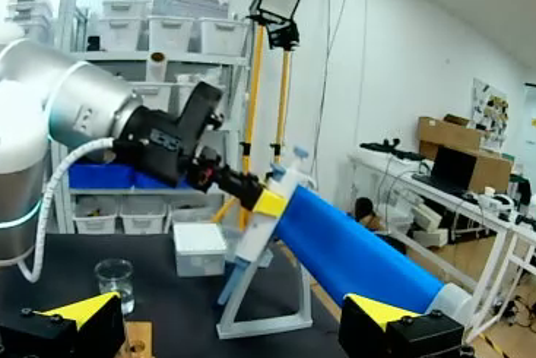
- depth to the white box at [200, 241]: 64.9 cm
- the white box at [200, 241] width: 10.2 cm
